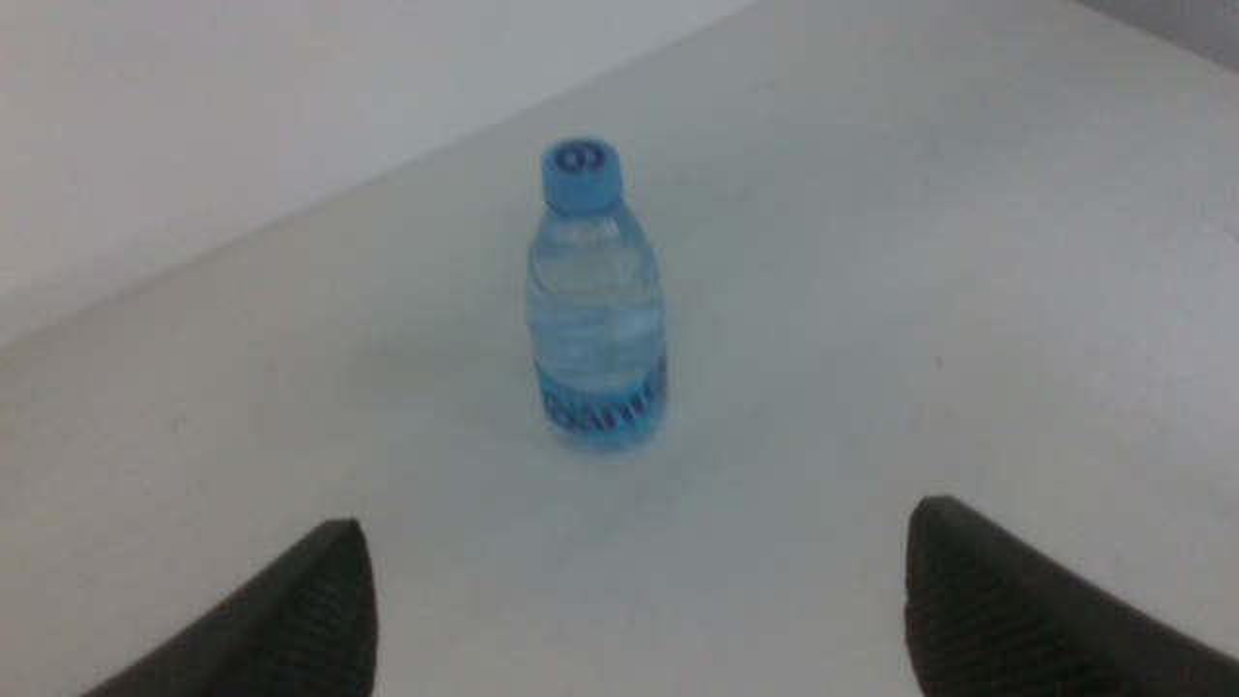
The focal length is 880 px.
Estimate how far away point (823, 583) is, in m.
0.385
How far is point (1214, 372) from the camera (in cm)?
44.5
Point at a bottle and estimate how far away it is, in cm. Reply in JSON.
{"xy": [595, 291], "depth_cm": 33.6}
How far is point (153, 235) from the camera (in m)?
0.516
